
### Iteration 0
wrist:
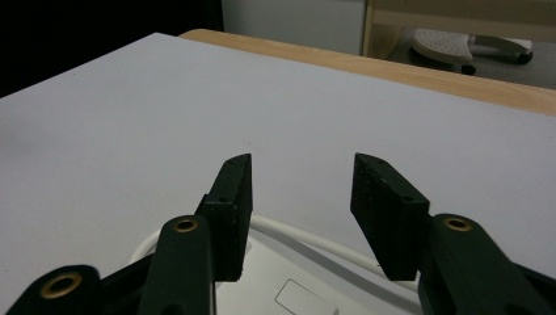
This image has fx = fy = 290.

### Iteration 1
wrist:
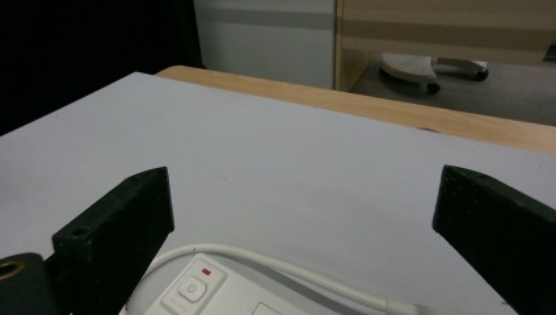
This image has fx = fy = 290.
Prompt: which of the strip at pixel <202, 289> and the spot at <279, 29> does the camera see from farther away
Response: The spot at <279, 29>.

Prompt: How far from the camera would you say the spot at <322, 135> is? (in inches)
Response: 13.9 inches.

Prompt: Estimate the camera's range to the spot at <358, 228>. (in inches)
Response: 9.6 inches.

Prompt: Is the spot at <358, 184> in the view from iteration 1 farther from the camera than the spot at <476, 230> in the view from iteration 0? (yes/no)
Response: Yes.

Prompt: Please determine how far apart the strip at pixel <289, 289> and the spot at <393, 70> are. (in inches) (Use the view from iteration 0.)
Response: 13.8 inches.

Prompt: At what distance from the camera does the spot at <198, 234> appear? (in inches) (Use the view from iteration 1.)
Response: 10.0 inches.

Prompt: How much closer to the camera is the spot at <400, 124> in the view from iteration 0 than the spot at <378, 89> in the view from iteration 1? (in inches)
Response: 54.1 inches.

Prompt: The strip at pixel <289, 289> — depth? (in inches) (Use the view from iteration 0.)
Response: 5.8 inches.

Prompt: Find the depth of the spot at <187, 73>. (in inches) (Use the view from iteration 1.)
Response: 23.6 inches.

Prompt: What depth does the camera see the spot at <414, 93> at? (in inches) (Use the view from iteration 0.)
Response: 12.5 inches.

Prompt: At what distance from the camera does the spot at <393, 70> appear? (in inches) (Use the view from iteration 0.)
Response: 15.6 inches.

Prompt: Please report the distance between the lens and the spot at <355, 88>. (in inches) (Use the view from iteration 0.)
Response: 13.2 inches.

